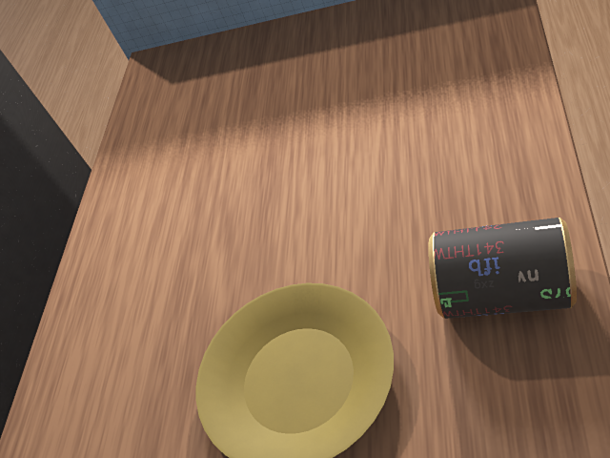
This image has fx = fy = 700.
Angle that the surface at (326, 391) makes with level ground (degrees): 0
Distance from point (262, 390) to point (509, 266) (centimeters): 24
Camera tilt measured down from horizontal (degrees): 47
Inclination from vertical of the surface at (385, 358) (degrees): 64
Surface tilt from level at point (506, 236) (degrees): 9
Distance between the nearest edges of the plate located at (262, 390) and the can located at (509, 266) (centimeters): 4
